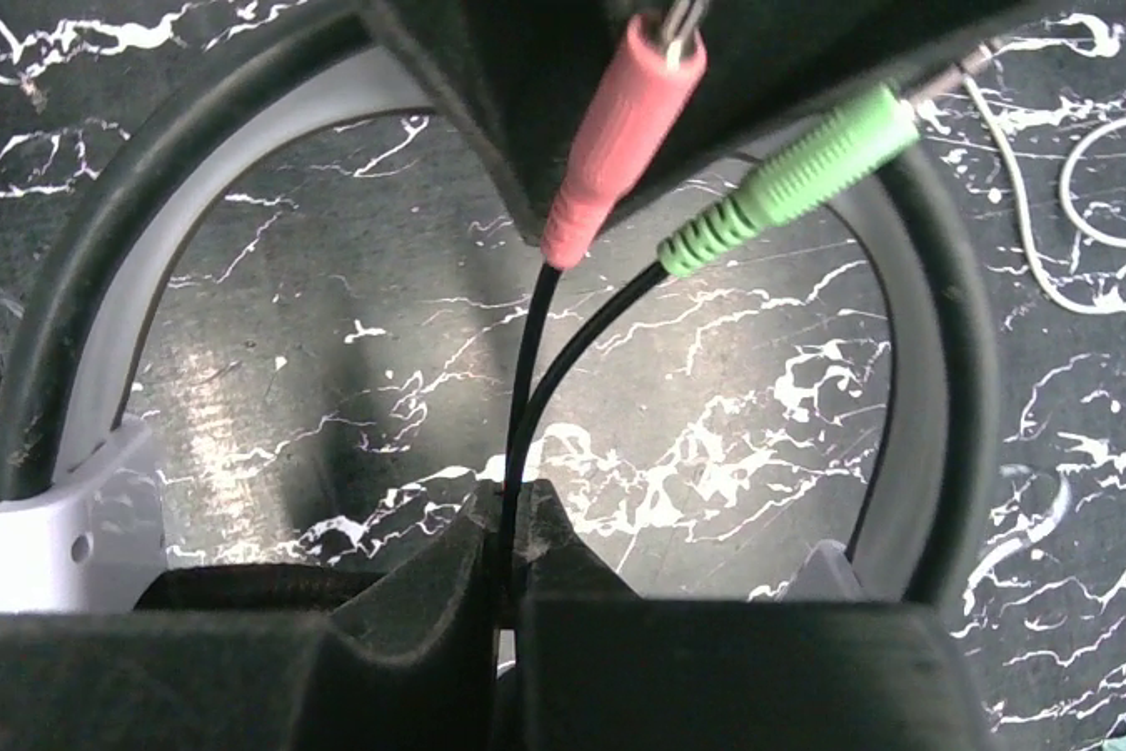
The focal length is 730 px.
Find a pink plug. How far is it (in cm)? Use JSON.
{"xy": [653, 74], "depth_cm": 8.3}
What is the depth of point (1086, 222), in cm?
37.0
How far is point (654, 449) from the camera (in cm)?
32.8
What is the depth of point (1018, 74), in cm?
35.4
